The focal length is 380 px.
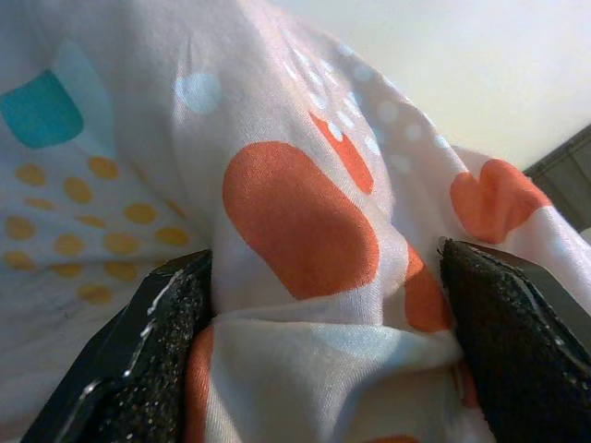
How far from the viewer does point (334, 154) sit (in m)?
0.09

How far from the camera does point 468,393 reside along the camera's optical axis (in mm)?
83

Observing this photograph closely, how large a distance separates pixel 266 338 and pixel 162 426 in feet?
0.08

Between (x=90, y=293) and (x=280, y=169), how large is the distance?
0.234 feet

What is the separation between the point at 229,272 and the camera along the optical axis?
8.5 cm

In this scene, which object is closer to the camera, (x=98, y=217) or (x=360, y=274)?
(x=360, y=274)

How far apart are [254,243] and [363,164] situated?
0.141 feet

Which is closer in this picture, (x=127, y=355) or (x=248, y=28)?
(x=127, y=355)

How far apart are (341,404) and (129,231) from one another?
0.247 feet

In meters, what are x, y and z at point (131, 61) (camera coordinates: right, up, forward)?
(-0.039, 0.039, 0.089)

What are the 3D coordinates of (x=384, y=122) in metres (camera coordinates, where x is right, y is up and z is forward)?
(0.033, 0.037, 0.136)

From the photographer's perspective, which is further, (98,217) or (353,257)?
(98,217)

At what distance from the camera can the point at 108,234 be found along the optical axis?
0.11m

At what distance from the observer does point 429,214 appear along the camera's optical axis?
11.5 cm

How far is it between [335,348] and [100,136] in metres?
0.08

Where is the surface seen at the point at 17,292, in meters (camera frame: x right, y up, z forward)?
(-0.081, -0.020, 0.108)

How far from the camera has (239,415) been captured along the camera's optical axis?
0.07 m

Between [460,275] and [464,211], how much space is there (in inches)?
1.08

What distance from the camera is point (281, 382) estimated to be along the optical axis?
67 millimetres

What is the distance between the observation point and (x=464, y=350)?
8.7 centimetres

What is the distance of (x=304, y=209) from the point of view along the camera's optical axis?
0.08 m
